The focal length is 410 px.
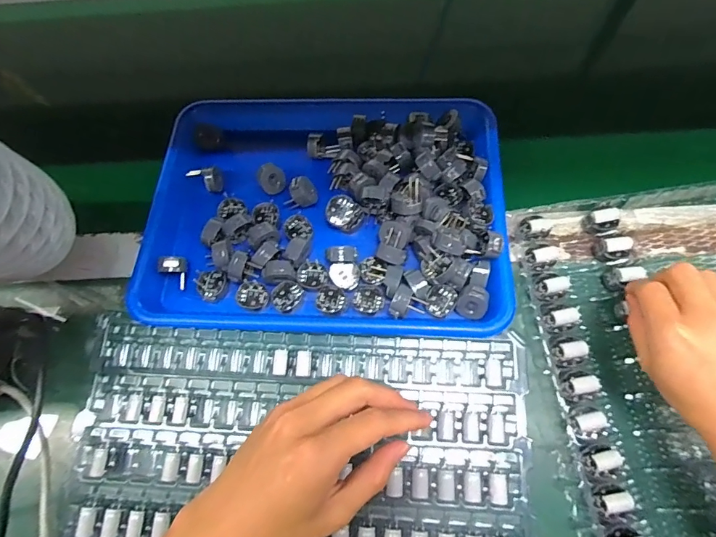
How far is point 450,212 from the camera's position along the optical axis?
368 millimetres

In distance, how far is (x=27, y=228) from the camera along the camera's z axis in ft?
0.78

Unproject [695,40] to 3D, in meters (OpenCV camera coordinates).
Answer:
(0.605, -0.410, 0.743)

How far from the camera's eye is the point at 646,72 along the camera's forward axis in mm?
803

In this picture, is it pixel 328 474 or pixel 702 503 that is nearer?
pixel 328 474

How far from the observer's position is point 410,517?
0.33 m

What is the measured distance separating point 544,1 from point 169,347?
29.48 inches

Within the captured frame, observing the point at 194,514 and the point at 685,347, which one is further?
the point at 685,347

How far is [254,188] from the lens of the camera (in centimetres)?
41.7

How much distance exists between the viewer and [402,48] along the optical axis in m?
1.02

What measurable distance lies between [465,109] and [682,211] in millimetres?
230

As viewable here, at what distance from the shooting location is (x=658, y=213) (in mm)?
392

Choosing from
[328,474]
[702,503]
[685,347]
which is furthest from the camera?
[702,503]

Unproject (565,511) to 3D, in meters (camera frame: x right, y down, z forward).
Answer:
(0.160, 0.187, 0.320)

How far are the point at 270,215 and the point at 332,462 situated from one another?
0.785 feet

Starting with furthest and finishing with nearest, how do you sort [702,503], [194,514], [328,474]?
[702,503]
[194,514]
[328,474]

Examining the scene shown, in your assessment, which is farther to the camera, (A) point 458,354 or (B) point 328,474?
(A) point 458,354

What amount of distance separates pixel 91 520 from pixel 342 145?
38.1 cm

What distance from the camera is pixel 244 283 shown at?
36.4cm

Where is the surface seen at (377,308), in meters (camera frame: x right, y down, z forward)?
(0.017, 0.034, 0.359)

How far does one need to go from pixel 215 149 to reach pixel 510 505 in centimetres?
41.7

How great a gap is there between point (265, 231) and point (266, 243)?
12mm

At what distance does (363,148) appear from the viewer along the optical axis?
0.42 metres
